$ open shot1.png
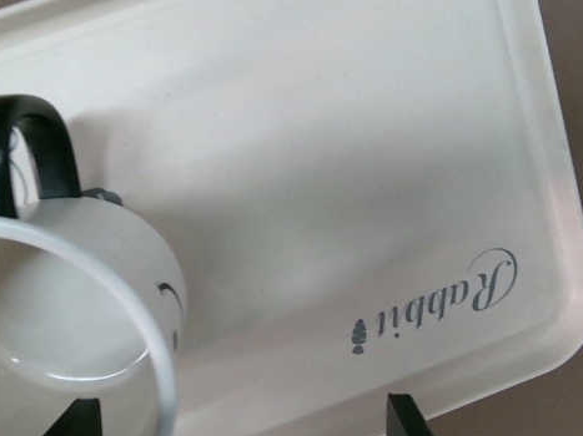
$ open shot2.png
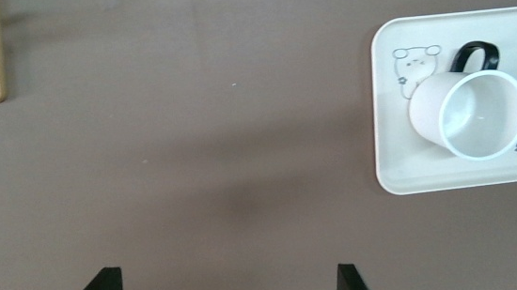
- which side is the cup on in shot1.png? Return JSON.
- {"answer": "left"}
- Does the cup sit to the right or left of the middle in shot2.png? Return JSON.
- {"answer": "right"}
